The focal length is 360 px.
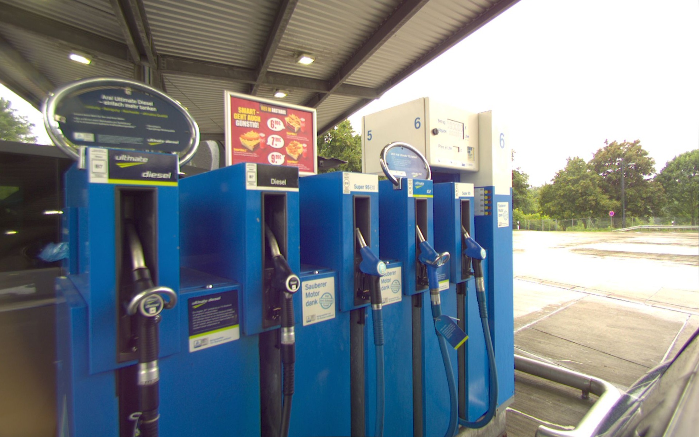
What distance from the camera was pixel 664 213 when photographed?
47843 millimetres

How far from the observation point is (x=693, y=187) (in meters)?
47.4

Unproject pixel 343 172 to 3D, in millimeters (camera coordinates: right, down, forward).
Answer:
(-6, -174, 1569)

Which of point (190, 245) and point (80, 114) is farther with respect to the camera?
point (80, 114)

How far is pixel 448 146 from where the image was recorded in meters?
2.09

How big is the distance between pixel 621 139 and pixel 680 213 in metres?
12.3

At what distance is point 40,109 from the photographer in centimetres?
1242

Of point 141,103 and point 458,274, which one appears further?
point 458,274

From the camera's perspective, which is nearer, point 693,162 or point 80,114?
point 80,114

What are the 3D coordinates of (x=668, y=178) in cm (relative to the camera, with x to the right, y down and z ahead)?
(4488, -477, 5004)

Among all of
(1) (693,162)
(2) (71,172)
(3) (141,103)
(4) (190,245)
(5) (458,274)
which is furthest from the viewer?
(1) (693,162)

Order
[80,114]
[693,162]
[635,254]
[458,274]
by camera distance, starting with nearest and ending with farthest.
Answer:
[458,274]
[80,114]
[635,254]
[693,162]

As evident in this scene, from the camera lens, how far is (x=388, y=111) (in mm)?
2183

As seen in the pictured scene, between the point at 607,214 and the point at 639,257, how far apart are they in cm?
4250

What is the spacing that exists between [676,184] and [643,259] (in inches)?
1992

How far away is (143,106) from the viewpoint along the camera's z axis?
101cm

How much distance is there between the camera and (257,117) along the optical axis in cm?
134

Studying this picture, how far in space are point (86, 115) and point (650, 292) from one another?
17.5m

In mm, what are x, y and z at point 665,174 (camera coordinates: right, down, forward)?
(44860, -5391, 50613)

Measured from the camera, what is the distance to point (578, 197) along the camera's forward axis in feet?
160

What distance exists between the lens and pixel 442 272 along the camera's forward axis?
31.5 ft

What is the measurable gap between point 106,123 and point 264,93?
50.4 ft

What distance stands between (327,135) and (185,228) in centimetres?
124
